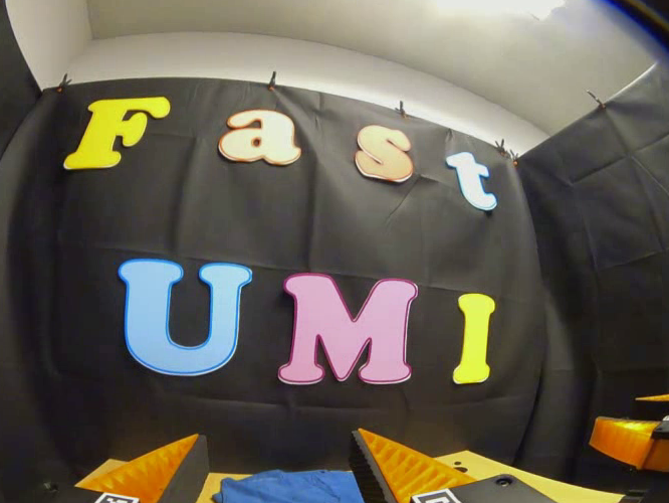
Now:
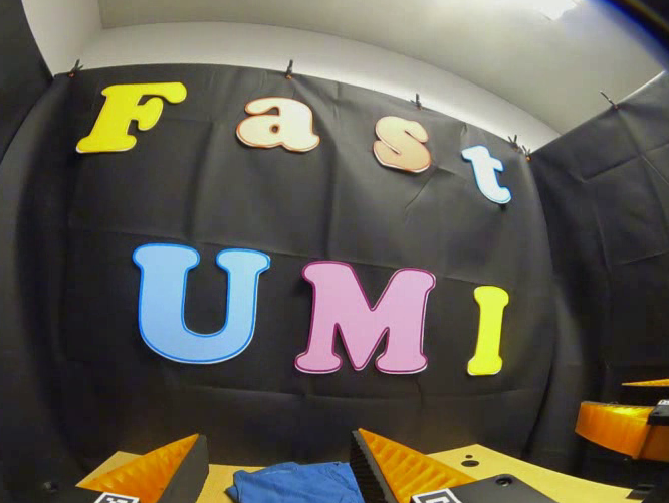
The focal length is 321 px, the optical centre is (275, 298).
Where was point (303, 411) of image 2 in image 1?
[288, 421]
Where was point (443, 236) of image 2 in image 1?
[426, 245]
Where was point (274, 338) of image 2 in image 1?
[257, 350]
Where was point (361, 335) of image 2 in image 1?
[343, 346]
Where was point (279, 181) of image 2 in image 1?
[261, 194]
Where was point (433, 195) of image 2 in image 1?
[416, 204]
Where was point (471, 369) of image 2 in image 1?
[457, 377]
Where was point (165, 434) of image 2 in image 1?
[153, 443]
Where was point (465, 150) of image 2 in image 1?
[450, 157]
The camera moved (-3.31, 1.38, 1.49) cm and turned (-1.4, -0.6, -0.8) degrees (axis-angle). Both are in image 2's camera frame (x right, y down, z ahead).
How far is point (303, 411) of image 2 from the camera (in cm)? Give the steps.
Same point in image 1: (288, 421)
Lens distortion: too large to triangulate
Depth by eye ≈ 70.2 cm
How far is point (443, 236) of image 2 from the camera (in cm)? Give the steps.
Same point in image 1: (426, 245)
Lens distortion: too large to triangulate
Depth by eye ≈ 75.1 cm
